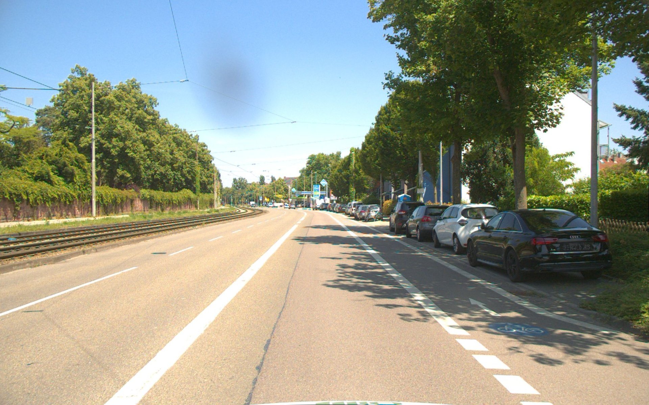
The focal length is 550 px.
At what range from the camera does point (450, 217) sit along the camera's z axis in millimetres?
18703

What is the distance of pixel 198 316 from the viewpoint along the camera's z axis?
24.5 feet

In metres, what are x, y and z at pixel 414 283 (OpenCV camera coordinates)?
(1.72, 1.63, 11.10)

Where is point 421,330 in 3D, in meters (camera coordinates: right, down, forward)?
(1.15, 1.57, 6.81)

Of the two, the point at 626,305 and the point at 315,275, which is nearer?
the point at 626,305

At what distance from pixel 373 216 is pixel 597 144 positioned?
36.5 meters

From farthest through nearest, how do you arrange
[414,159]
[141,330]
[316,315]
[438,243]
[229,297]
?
1. [414,159]
2. [438,243]
3. [229,297]
4. [316,315]
5. [141,330]

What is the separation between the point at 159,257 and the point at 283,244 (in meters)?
4.96

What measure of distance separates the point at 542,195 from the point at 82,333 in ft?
91.0

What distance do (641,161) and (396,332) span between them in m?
38.7

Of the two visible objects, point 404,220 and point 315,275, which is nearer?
point 315,275

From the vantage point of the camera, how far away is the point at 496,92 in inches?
771

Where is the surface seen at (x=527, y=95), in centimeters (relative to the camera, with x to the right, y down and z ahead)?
(678, -339, 1869)

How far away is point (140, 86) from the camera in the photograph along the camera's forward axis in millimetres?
78506

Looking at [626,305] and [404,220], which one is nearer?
[626,305]

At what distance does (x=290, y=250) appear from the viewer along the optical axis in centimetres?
1766

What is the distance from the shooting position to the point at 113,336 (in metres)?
6.32

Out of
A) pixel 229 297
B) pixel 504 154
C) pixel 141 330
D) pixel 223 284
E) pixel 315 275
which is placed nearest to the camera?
pixel 141 330

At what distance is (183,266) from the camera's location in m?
13.6

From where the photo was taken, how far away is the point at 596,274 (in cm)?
1138

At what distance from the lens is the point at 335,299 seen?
345 inches

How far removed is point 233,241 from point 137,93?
2411 inches

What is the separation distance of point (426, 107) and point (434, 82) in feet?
6.71
